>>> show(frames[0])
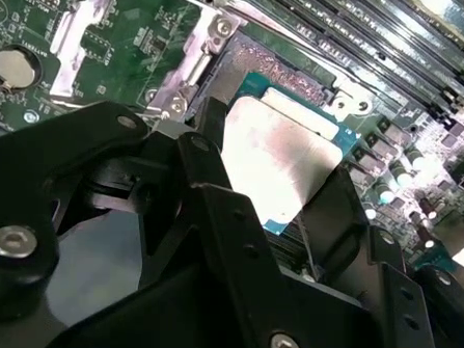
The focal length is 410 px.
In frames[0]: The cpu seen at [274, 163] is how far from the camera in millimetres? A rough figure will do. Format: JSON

{"answer_mm": 151}

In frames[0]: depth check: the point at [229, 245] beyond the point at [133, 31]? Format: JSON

{"answer": false}

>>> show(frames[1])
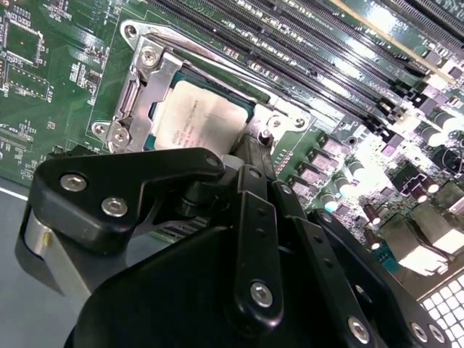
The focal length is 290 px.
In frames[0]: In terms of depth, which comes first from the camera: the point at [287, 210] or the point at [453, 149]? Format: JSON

{"answer": "point at [287, 210]"}

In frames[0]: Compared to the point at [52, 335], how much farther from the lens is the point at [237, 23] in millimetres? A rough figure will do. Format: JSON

{"answer_mm": 129}

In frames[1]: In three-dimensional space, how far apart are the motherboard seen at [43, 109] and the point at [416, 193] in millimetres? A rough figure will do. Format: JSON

{"answer_mm": 214}

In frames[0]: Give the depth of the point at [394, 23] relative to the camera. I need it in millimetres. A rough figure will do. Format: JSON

{"answer_mm": 192}

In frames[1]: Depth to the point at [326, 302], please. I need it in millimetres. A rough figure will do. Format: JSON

{"answer_mm": 72}

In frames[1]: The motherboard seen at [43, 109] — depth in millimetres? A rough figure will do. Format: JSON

{"answer_mm": 155}

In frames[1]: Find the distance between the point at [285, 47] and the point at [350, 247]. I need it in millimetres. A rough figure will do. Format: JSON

{"answer_mm": 92}

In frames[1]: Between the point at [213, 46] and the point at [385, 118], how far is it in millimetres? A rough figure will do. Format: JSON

{"answer_mm": 91}

